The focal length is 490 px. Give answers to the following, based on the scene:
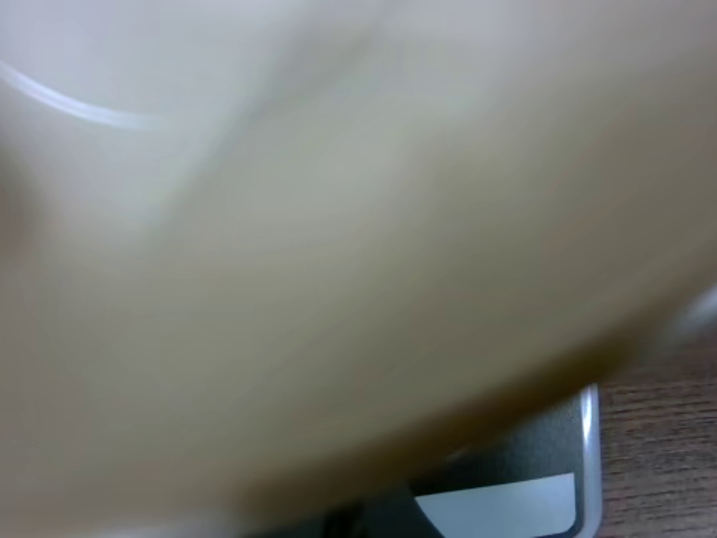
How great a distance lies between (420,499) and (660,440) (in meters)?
0.073

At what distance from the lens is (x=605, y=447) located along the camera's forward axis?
0.428 ft

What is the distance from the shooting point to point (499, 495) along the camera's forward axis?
10.9 centimetres

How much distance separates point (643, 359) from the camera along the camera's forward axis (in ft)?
0.430

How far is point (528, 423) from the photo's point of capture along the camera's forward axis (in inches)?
4.35

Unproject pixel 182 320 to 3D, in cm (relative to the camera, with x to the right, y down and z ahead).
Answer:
(-4.5, 1.3, 12.3)

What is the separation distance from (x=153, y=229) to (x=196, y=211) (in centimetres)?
1.2

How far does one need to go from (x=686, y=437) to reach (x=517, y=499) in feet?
0.191

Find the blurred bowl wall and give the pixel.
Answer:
[320, 224]

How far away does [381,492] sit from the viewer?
0.066 metres

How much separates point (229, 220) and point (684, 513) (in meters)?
0.147

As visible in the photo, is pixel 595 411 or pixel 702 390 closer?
pixel 595 411

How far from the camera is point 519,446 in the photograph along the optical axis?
0.109 metres

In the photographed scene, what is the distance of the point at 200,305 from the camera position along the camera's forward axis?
0.407 ft

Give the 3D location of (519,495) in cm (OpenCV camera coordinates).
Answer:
(3.7, 5.1, 11.0)

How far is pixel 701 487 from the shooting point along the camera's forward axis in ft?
0.435
